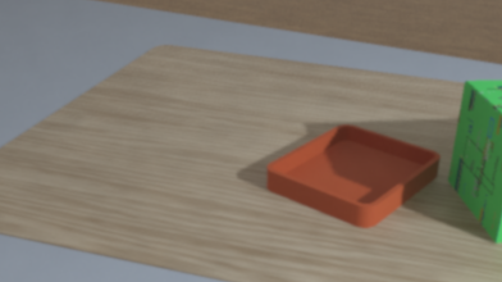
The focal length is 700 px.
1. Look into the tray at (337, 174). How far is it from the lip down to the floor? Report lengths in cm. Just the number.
1.0
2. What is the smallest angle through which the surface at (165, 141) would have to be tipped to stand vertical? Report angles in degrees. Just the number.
90
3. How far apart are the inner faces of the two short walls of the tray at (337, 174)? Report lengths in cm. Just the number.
7.7
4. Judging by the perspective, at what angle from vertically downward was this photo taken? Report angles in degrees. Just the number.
65
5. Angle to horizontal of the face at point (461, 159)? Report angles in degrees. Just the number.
90
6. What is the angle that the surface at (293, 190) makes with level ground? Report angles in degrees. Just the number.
90
